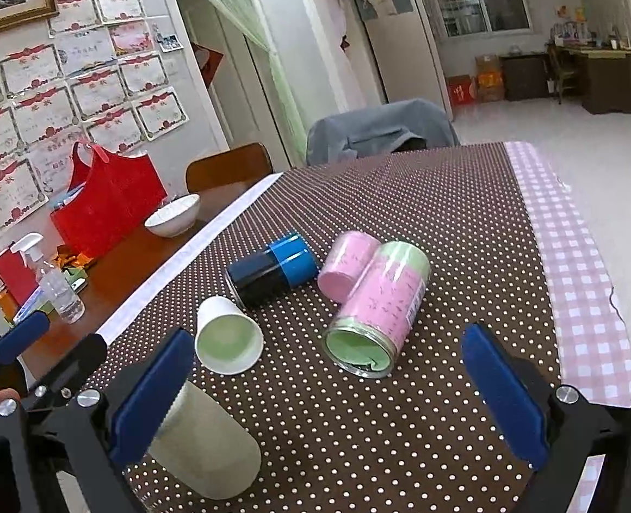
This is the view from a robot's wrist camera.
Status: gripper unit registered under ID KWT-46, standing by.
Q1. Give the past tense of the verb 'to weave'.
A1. Wove

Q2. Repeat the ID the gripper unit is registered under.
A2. The gripper unit is registered under ID KWT-46.

Q3. Could you tell me how far apart the pink-and-green tin at (378, 310) and point (529, 121) really are (m)? No need to be exact. Return JSON.
A3. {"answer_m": 3.50}

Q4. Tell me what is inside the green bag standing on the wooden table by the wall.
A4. The bag on the wooden table is red, not green, and its contents can't be made out clearly.

Q5. Looking at this photo, what's the depth of point (366, 53) (m)? No need to be exact. Return JSON.
A5. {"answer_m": 3.14}

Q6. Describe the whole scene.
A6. A gripper with dark blue pads reaches over a table covered in a brown cloth with white dots, where several cylindrical containers are lying around. To the left, a wooden table holds a bag, a bowl and a spray bottle beneath a wall of certificate-like sheets. A pale-floored room with a window and more furniture is visible in the background.

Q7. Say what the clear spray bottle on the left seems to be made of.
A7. Clear plastic

